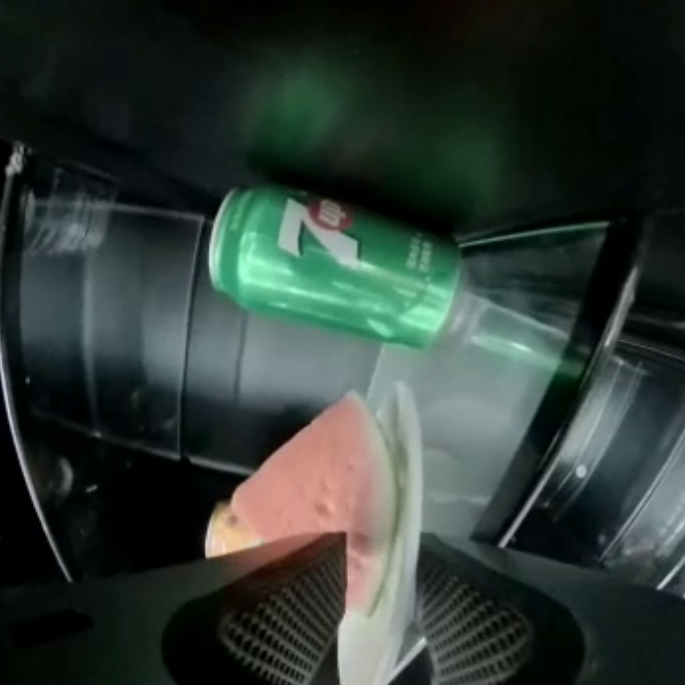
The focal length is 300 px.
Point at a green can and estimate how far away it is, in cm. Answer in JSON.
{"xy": [332, 263], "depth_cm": 11.0}
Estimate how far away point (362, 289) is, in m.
0.117
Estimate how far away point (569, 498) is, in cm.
37.4
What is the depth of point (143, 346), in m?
0.231
